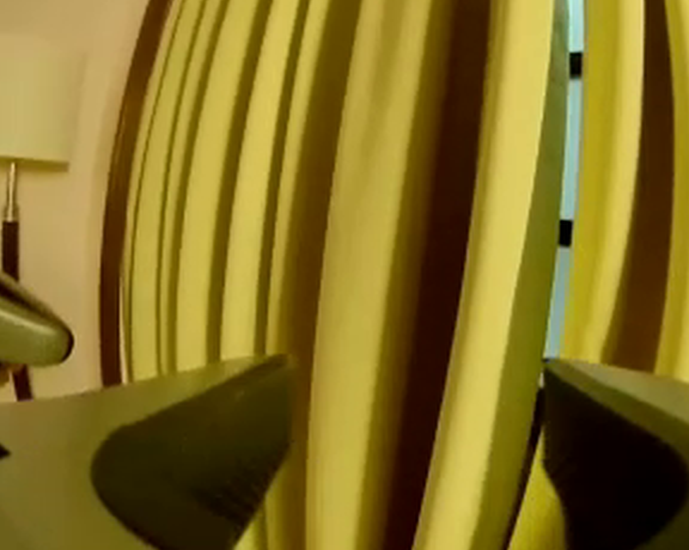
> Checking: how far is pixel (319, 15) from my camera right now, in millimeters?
Roughly 483 millimeters.
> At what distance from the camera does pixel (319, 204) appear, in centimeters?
Around 55.1 centimeters.
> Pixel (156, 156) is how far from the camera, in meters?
Close to 0.942 meters.
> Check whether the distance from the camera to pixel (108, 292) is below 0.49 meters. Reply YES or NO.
NO
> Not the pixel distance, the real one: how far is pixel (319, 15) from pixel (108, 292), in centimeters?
Around 111.2 centimeters, point to point.
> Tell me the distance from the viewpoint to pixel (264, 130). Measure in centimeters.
Roughly 58.2 centimeters.
